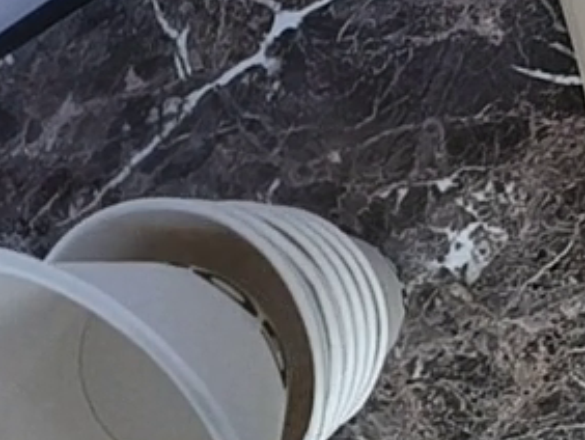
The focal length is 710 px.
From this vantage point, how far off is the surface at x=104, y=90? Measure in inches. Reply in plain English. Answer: The camera is 17.2 inches from the surface at x=104, y=90.
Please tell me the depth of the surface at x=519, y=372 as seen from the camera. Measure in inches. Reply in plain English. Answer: 12.9 inches, roughly.
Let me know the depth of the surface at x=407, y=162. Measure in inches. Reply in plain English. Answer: Roughly 14.1 inches from the viewpoint.
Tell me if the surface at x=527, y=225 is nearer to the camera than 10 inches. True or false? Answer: False.
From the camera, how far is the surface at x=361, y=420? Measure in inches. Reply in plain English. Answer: The depth is 14.0 inches.
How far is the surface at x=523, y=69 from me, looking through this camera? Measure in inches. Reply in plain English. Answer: 13.4 inches or so.
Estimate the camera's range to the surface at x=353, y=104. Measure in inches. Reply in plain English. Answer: I'd estimate 14.7 inches.
